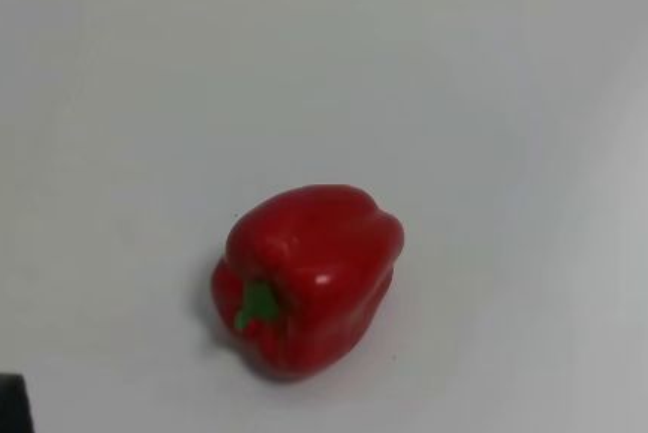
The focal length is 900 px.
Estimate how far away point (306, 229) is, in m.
0.390
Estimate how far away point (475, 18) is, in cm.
60.0
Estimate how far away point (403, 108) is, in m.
0.543
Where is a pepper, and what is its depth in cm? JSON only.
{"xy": [303, 271], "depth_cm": 37.3}
